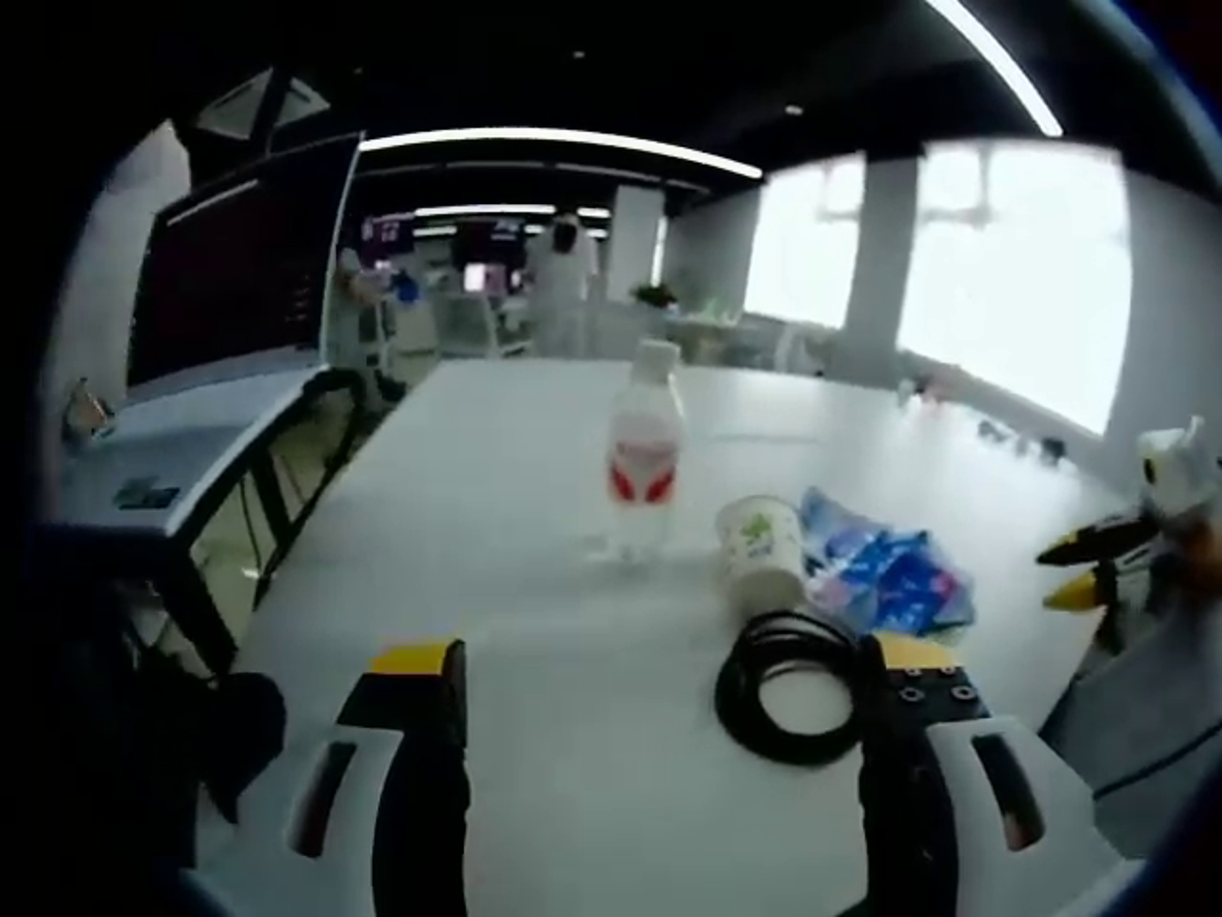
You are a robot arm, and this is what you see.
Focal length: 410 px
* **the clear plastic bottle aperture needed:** 50 millimetres
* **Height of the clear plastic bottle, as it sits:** 169 millimetres
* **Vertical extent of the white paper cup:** 63 millimetres
